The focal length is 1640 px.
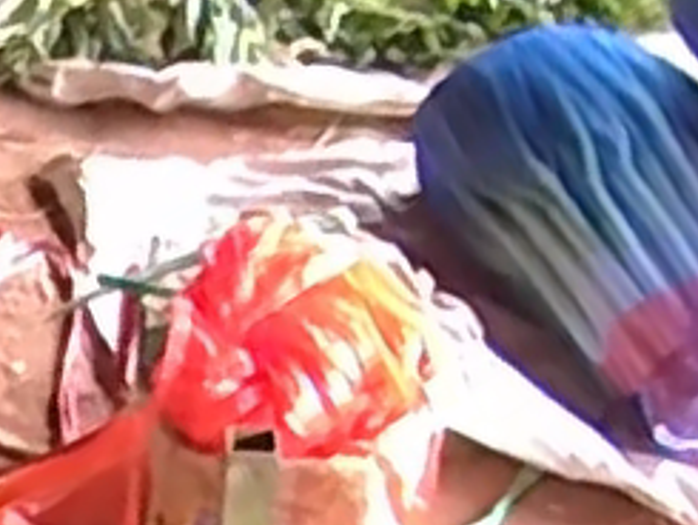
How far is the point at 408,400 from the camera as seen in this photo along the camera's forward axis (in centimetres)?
117.6

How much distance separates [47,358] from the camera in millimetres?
1608

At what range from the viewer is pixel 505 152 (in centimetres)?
178.0

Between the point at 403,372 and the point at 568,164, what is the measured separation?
65.1cm

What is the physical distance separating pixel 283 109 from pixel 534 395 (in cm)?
89.3

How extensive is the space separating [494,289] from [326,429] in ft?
2.277

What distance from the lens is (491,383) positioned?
4.892ft

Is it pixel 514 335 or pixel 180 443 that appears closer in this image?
pixel 180 443

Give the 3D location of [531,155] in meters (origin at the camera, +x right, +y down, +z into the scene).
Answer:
(0.191, -0.112, 1.753)

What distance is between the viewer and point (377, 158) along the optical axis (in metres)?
2.108

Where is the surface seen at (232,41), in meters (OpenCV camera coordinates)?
(-0.159, -0.299, 2.232)

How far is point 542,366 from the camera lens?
5.847ft

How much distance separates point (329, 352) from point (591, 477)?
1.496 ft

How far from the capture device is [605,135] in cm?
178.4

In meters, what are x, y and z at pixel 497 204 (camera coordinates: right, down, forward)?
(0.155, -0.061, 1.750)

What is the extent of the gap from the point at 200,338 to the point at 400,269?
0.697ft

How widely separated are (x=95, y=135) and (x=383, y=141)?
374mm

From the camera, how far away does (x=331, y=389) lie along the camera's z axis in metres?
1.109

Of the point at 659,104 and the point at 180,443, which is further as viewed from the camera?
the point at 659,104

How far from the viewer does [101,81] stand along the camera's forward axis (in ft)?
7.018
